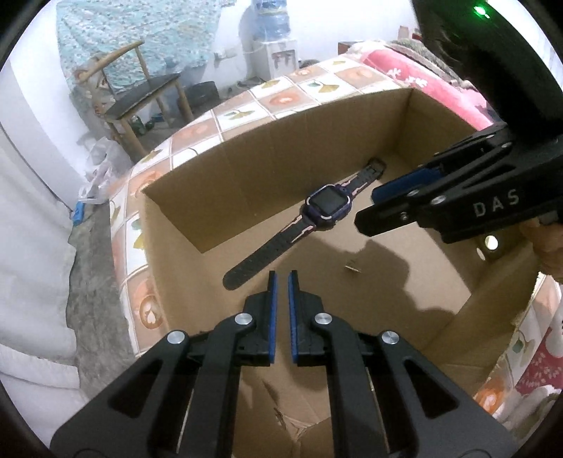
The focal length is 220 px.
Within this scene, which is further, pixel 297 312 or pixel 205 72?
pixel 205 72

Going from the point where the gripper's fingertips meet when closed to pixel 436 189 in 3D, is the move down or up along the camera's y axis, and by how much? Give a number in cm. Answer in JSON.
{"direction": "up", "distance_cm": 5.2}

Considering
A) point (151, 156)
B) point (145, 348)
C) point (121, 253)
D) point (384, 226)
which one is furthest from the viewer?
point (151, 156)

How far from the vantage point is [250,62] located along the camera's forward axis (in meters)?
1.384

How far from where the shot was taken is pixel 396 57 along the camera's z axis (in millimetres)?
412

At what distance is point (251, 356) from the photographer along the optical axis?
68 millimetres

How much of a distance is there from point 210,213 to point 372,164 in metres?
0.207

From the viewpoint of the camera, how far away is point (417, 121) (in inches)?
8.24

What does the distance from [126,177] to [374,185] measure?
0.440m

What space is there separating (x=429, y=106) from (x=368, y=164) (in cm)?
11.4

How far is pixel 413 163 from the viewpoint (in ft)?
0.834

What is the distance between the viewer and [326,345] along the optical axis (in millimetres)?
70

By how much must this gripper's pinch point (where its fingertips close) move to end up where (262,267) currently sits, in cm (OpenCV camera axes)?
(-2.1, 0.9, 8.4)

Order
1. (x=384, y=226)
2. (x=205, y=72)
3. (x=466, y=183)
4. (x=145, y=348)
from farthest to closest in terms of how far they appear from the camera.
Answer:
(x=205, y=72) > (x=145, y=348) > (x=384, y=226) > (x=466, y=183)

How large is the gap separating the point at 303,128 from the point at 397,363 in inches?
7.10

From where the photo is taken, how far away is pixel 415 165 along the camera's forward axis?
0.826ft

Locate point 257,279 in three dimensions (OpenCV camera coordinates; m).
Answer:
(-0.026, 0.055, 0.211)

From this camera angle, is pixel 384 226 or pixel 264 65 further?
pixel 264 65

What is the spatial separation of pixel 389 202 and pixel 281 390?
0.589 ft

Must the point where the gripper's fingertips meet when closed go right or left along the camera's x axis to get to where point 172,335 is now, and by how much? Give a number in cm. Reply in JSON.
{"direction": "left", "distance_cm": 4.2}

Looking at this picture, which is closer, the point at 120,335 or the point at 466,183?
the point at 466,183

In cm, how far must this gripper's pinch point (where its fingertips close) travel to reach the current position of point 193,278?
7.7

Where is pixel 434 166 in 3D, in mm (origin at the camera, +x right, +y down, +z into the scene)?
(111, -43, 127)

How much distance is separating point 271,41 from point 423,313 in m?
1.677

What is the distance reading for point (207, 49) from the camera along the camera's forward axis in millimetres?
1131

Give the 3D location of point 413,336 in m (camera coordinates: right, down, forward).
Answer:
(0.126, 0.108, 0.162)

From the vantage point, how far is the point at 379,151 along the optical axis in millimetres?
255
